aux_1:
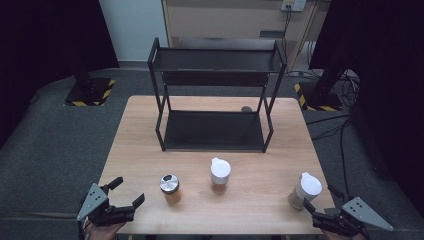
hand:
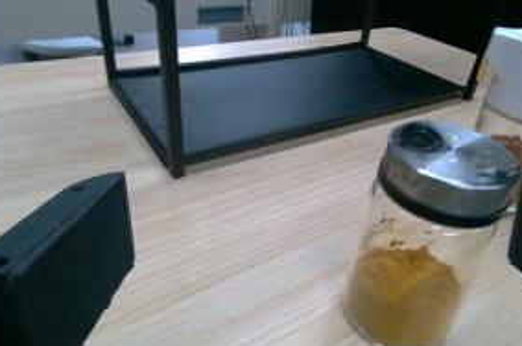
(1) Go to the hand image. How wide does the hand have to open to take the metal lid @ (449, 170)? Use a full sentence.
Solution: For the metal lid @ (449, 170), the width is 56 millimetres.
